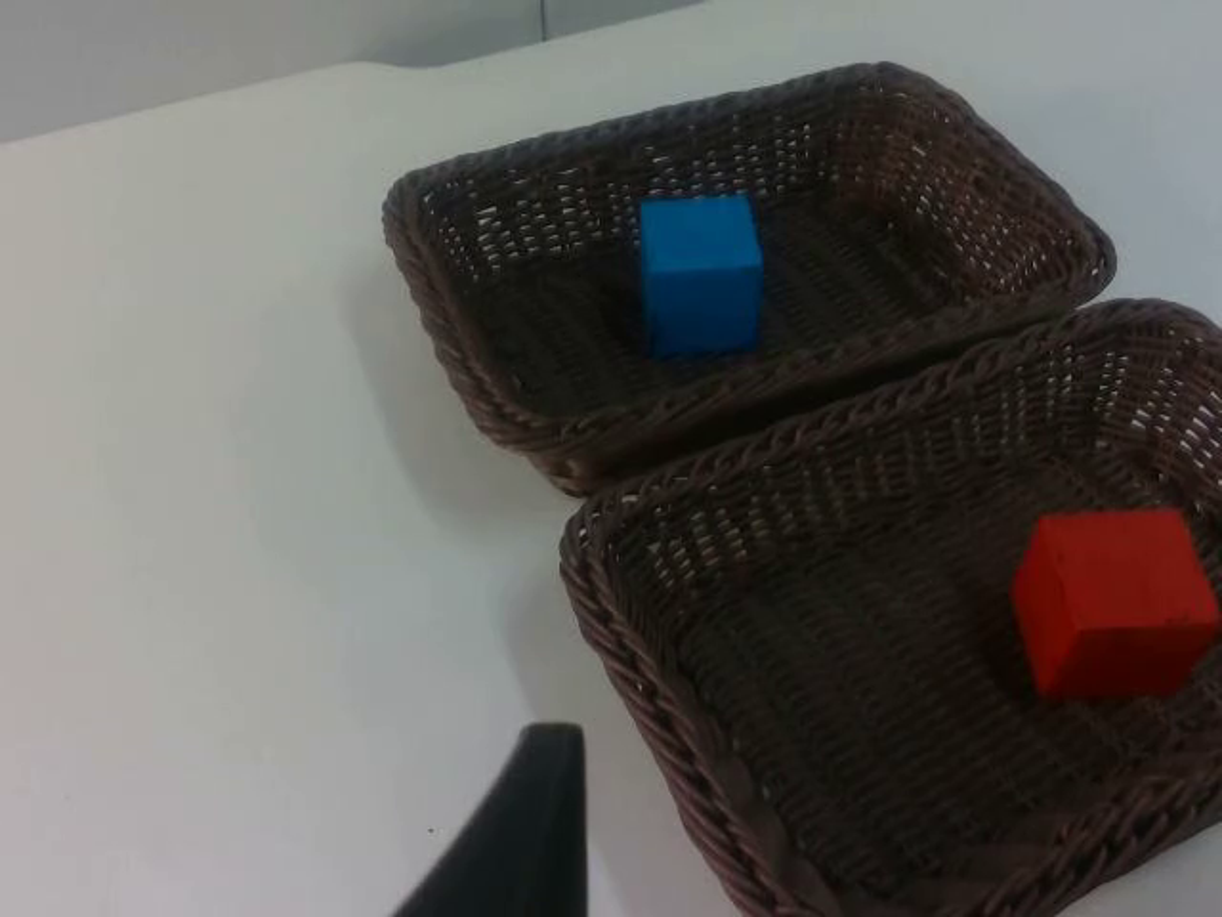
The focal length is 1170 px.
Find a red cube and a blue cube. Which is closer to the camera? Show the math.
Red cube: pixel (1114, 593), depth: about 40.2 cm
Blue cube: pixel (701, 266), depth: about 50.3 cm
Compare the depths: 40.2 < 50.3
Closer to the camera: red cube
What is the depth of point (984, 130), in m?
0.571
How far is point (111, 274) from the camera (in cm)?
60.5
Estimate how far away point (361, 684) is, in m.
0.447
